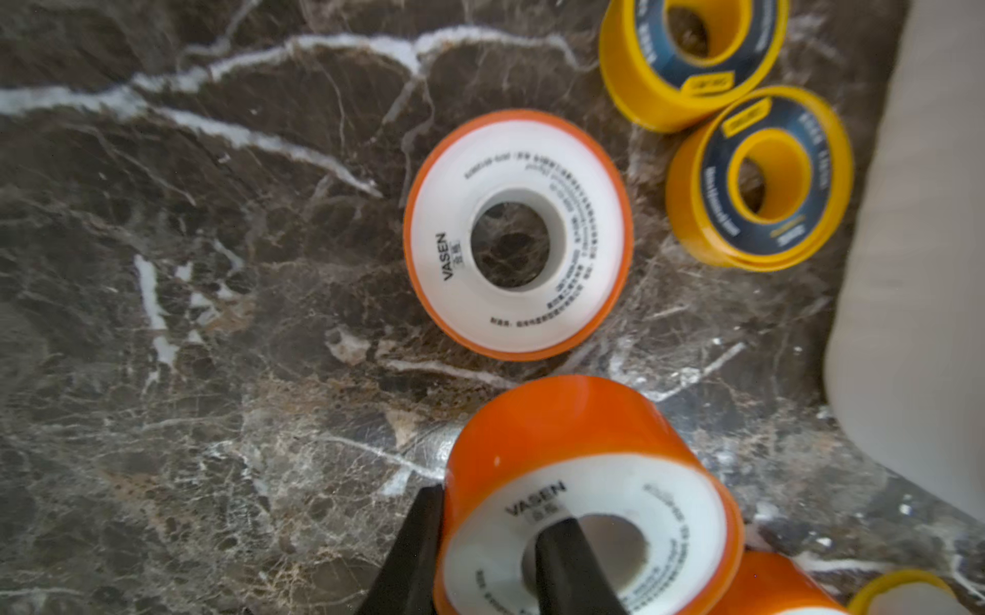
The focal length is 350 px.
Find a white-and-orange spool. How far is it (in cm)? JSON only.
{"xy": [569, 447], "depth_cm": 6.9}
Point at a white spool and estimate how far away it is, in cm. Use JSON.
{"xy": [517, 157], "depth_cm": 10.7}
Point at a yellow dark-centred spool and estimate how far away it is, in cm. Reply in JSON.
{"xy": [781, 129], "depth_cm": 11.6}
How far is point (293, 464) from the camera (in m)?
0.138
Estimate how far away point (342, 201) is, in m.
0.128
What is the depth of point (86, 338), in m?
0.129
